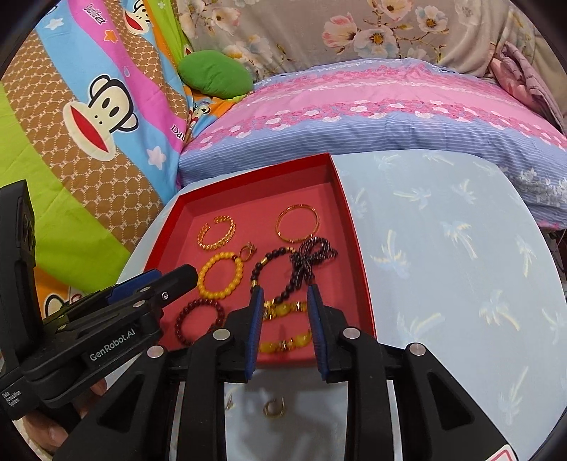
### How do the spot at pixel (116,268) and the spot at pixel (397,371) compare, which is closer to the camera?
the spot at pixel (397,371)

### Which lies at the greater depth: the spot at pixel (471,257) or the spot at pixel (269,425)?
the spot at pixel (471,257)

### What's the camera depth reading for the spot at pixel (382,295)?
approx. 179 millimeters

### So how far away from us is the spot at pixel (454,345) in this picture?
approx. 124 millimeters

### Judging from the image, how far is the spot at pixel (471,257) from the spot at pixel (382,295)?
approx. 109 millimeters

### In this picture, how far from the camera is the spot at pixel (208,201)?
approx. 328 millimeters

